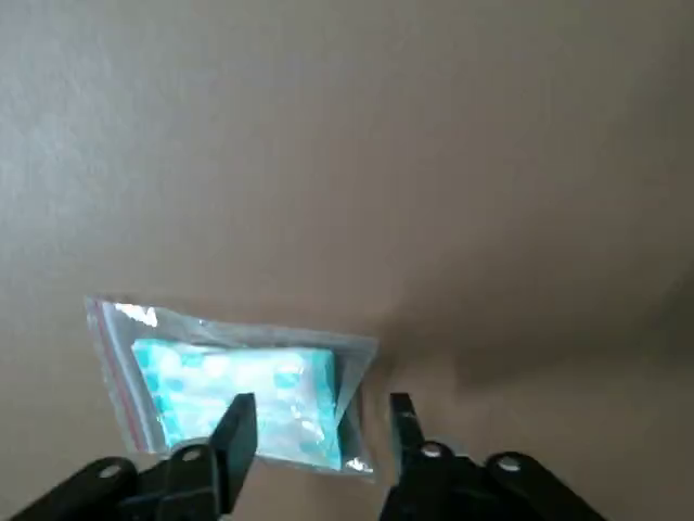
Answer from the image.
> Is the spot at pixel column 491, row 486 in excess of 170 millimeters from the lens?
no
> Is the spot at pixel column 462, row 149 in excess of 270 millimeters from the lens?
no
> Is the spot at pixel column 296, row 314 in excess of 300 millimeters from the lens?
no
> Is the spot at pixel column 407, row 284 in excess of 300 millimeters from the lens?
no
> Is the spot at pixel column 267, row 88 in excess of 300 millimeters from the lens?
no
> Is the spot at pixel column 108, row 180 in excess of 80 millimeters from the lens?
yes
